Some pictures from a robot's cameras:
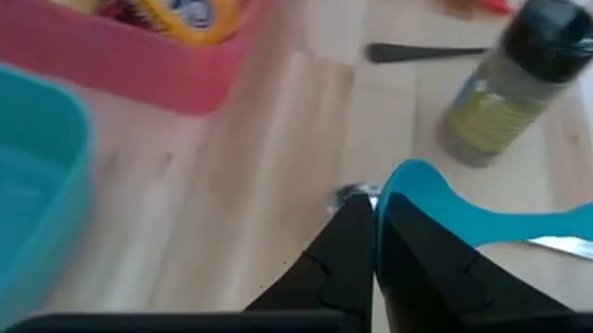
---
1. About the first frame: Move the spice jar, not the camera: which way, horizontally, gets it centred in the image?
left
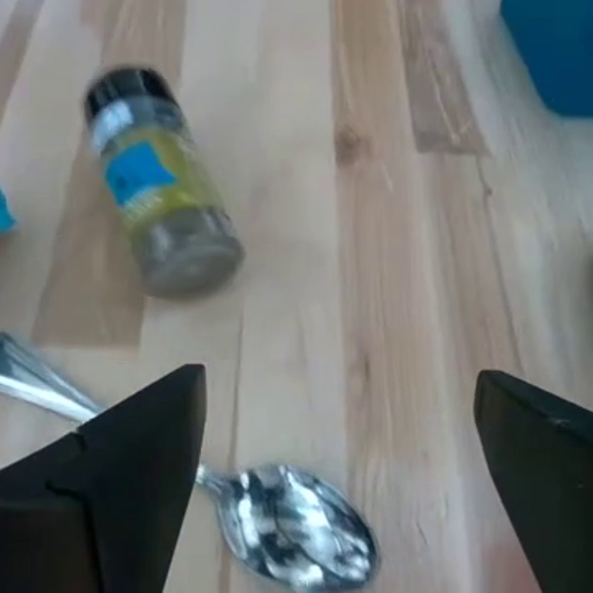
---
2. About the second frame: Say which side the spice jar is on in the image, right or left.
left
